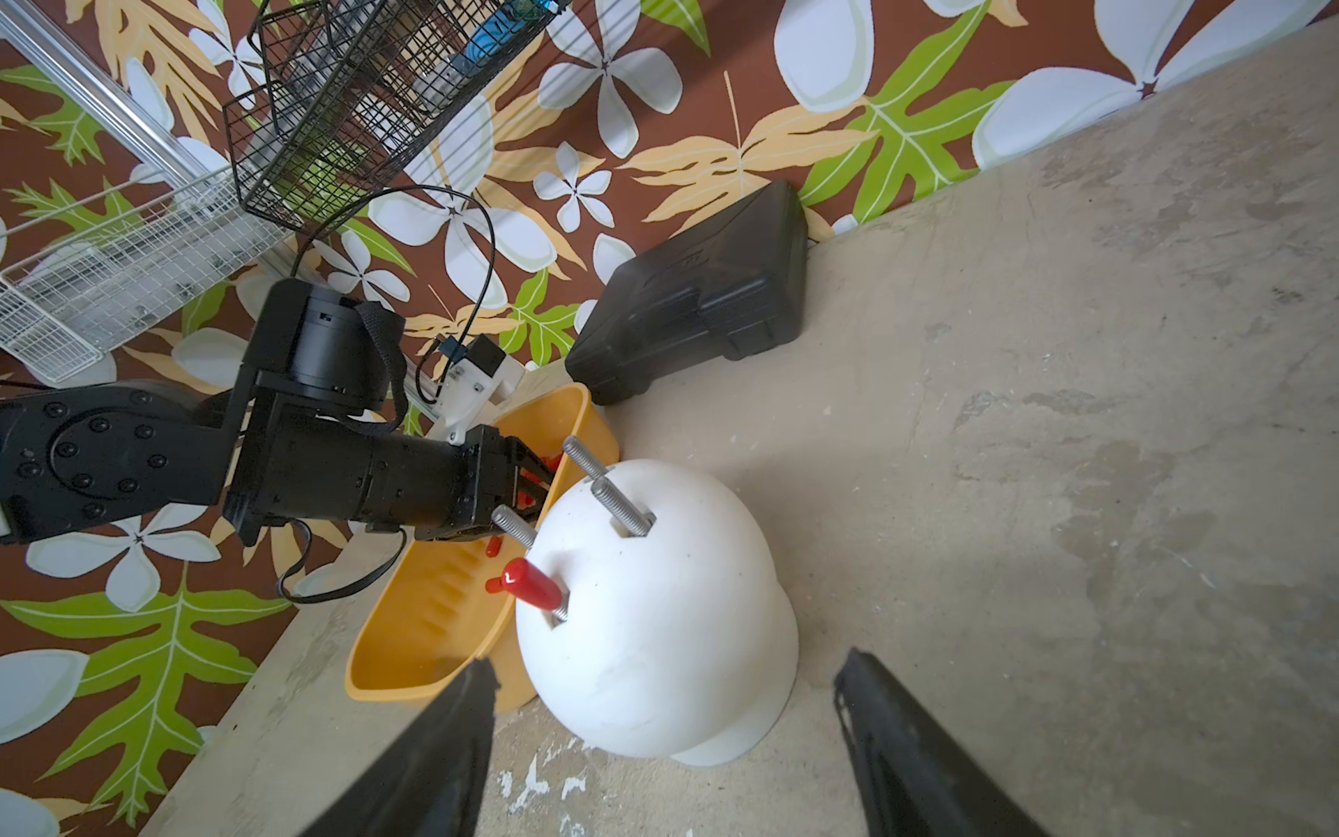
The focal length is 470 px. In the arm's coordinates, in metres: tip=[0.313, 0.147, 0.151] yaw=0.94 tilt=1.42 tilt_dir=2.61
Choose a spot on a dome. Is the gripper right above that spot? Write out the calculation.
Dome: at (653, 652)
Spot straight below the gripper: below the picture
Gap right in the picture ≈ -0.037 m
Gap up in the picture ≈ 0.039 m
Picture right, in the arm's axes = (cos(yaw), sin(yaw)) = (cos(0.94), sin(0.94)) = (0.590, 0.808)
Picture up, in the arm's axes = (-sin(yaw), cos(yaw)) = (-0.808, 0.590)
Move = gap right × picture right + gap up × picture up = -0.037 × (0.590, 0.808) + 0.039 × (-0.808, 0.590) = (-0.053, -0.007) m
Goal = tip + move = (0.313, 0.147) + (-0.053, -0.007) = (0.260, 0.140) m
Distance to move = √((-0.053)² + (-0.007)²) = 0.053 m
Lined up (within 0.02 m)? 0.053 ≥ 0.02, so no
